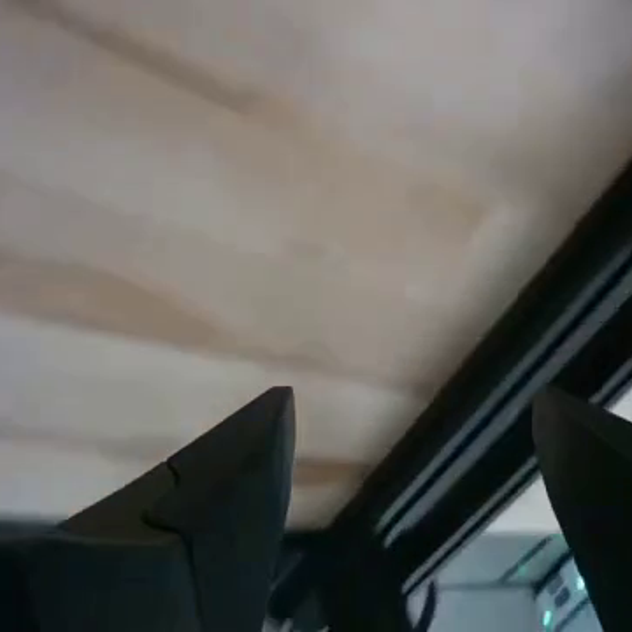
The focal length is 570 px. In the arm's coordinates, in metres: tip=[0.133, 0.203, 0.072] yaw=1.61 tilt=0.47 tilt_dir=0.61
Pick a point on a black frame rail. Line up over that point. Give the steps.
Black frame rail: at (553, 353)
Where the gripper would land: (334, 191)
Gap right in the picture ≈ 0.079 m
Gap up in the picture ≈ -0.072 m
Picture right, in the arm's axes = (cos(yaw), sin(yaw)) = (cos(1.61), sin(1.61)) = (-0.039, 0.999)
Picture up, in the arm's axes = (-sin(yaw), cos(yaw)) = (-0.999, -0.039)
Move = gap right * picture right + gap up * picture up = 0.079 * (-0.039, 0.999) + (-0.072) * (-0.999, -0.039) = (0.069, 0.082) m
Goal = tip + move = (0.133, 0.203) + (0.069, 0.082) = (0.202, 0.285) m
Distance to move = sqrt(0.069^2 + 0.082^2) = 0.107 m
Lined up before the move (within 0.02 m)? 0.107 >= 0.02, so no
